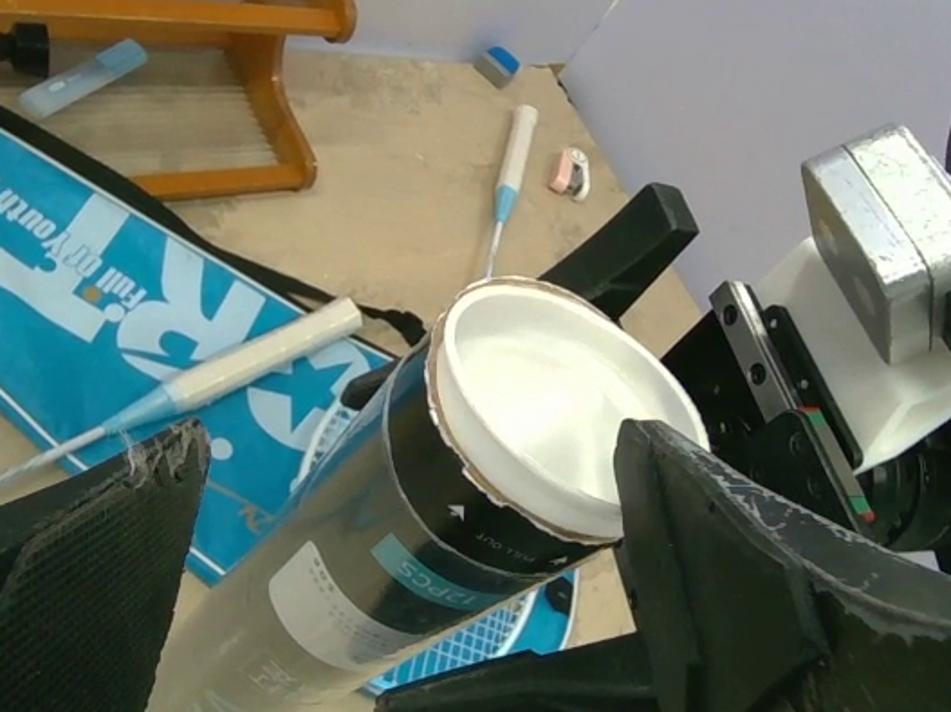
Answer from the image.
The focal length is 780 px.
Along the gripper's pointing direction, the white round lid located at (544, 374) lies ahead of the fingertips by 2.6 centimeters.
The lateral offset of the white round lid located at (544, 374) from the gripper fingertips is 2.5 centimeters right.
